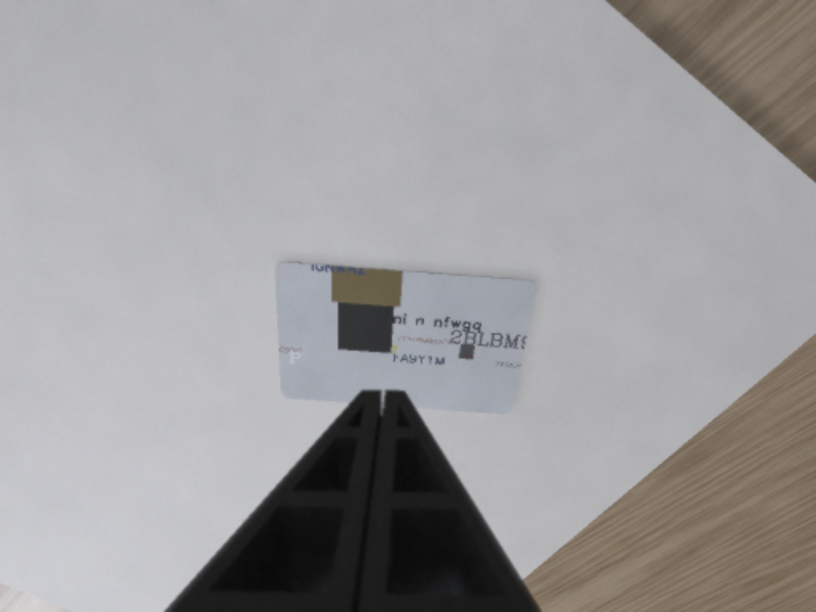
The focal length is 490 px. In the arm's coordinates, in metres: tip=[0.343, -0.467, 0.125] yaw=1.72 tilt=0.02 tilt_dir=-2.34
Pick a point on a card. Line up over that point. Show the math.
Card: pixel (402, 335)
Where the gripper would land: (397, 304)
Offset right in the picture ≈ 0.002 m
Offset up in the picture ≈ -0.011 m
Picture right, in the arm's axes = (cos(yaw), sin(yaw)) = (cos(1.72), sin(1.72)) = (-0.149, 0.989)
Picture up, in the arm's axes = (-sin(yaw), cos(yaw)) = (-0.989, -0.149)
Move = offset right * picture right + offset up * picture up = 0.002 * (-0.149, 0.989) + (-0.011) * (-0.989, -0.149) = (0.011, 0.004) m
New position = tip + move = (0.343, -0.467) + (0.011, 0.004) = (0.354, -0.463) m
Distance to move = sqrt(0.011^2 + 0.004^2) = 0.012 m
Lined up already (within 0.02 m)? 0.012 < 0.02, so yes
